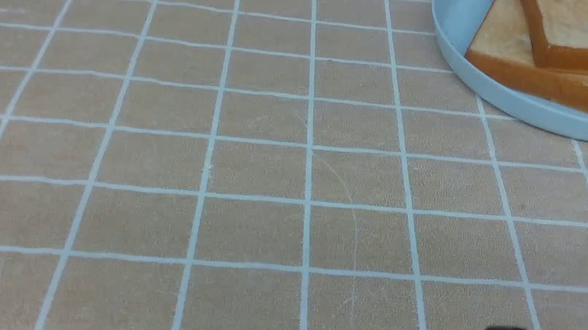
| the spot at (539, 129) depth value | 14.1 in |
| the spot at (242, 49) distance to camera | 15.3 in |
| spatial distance the spot at (539, 129) to the spot at (268, 209) | 6.4 in |
| line length the spot at (242, 49) to the spot at (105, 76) | 3.1 in |
| the spot at (105, 76) range from camera | 14.1 in |
| farther one between the spot at (336, 153) and the spot at (391, 302) | the spot at (336, 153) |
| the spot at (76, 249) to the spot at (336, 153) straight line | 5.1 in |
| the spot at (76, 249) observed depth | 10.8 in |
